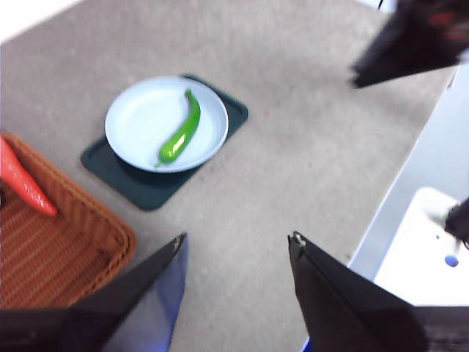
Q1. Is the pepper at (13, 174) located left or right of the gripper in the camera view?
A1. left

Q2. are my fingertips left of the dark green tray at (147, 188)?
A2. no

Q3. In the wrist camera image, does the dark green tray at (147, 188) need to be moved right or left to be at the brown wicker basket at (57, 259)?
A3. left

Q4. Considering only up and down in the image, which one takes the gripper away from the brown wicker basket at (57, 259)?
A4. up

Q5. Assuming the pepper stays put, should the brown wicker basket at (57, 259) be carried down or up in the picture to reach it?
A5. up

Q6. Within the camera frame, is the dark green tray at (147, 188) situated up or down from the brown wicker basket at (57, 259)?
A6. up

